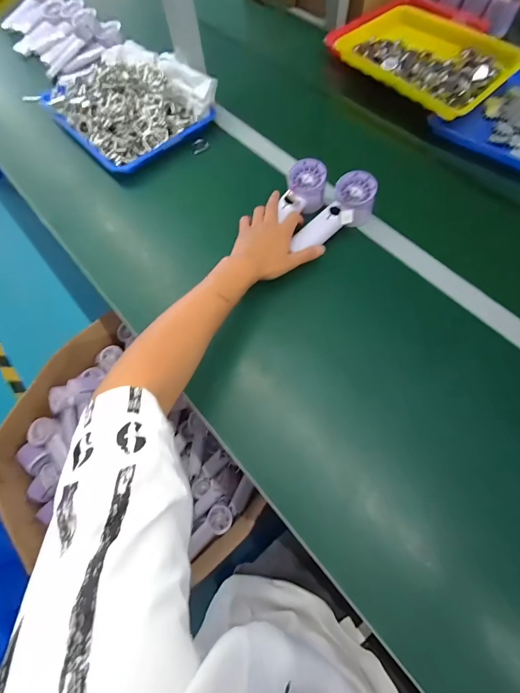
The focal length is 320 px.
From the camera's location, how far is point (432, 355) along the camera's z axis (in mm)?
567

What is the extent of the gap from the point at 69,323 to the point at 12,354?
409mm

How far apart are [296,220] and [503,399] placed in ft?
1.404

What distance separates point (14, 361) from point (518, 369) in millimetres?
2634

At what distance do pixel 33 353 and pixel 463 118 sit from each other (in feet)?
8.608

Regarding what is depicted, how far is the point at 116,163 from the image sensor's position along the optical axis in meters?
0.604

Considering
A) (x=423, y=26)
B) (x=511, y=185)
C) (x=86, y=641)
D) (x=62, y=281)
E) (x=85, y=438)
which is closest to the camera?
(x=86, y=641)

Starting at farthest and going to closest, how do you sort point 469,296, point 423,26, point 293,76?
1. point 293,76
2. point 423,26
3. point 469,296

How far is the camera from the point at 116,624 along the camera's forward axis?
0.503 ft

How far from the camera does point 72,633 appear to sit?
14.9cm

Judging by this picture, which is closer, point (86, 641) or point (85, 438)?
point (86, 641)

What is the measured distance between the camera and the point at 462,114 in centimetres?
59.5

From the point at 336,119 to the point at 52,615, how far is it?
3.464ft

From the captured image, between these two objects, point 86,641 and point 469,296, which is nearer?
point 86,641

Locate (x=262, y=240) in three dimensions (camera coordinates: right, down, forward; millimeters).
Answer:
(5, -163, 472)

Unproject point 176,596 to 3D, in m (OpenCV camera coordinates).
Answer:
(-0.045, 0.134, 0.182)

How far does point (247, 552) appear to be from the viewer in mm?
640

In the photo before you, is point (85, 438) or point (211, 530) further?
point (211, 530)

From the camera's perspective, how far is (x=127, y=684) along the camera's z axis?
13.9 cm

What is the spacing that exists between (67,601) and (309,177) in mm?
564

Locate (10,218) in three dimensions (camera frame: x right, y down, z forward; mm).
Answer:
(-1561, -814, 2021)

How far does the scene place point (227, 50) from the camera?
789mm

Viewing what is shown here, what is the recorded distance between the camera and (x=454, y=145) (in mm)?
618
